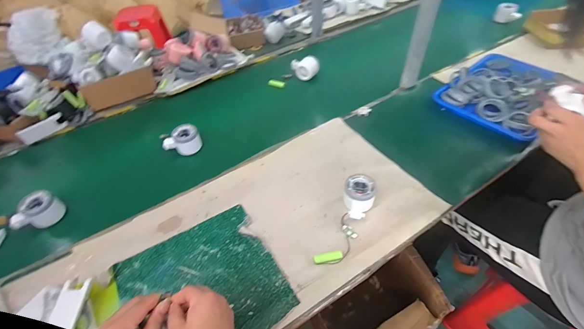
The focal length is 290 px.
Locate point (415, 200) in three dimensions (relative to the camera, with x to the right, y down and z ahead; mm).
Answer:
(246, 73, 584)

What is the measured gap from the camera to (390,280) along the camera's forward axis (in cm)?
123.3

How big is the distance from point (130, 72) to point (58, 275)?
611mm

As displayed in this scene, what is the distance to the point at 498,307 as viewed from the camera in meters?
0.914

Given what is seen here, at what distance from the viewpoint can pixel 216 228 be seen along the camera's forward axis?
565 millimetres

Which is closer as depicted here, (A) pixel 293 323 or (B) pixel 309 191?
(A) pixel 293 323

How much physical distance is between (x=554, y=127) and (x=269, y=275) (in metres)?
0.579

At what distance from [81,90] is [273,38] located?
2.162 ft

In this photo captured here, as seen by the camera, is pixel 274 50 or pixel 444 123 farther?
pixel 274 50

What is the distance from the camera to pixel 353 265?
495 millimetres

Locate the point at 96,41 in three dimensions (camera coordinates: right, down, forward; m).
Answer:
(-0.564, -0.355, 0.854)

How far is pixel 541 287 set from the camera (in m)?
0.653

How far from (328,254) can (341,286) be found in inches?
2.13

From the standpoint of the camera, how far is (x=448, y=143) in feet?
2.361

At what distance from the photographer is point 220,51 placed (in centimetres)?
104.2

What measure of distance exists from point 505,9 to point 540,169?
721 mm

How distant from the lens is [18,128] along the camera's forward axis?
2.694 ft

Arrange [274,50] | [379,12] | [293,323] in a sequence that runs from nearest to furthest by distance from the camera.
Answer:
[293,323] < [274,50] < [379,12]

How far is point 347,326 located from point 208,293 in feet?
3.163

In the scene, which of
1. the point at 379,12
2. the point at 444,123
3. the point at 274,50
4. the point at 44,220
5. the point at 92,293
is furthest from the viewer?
the point at 379,12

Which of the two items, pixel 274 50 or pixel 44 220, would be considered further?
pixel 274 50

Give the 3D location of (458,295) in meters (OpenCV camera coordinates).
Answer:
(0.680, 0.537, 1.185)

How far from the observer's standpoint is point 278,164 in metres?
0.679
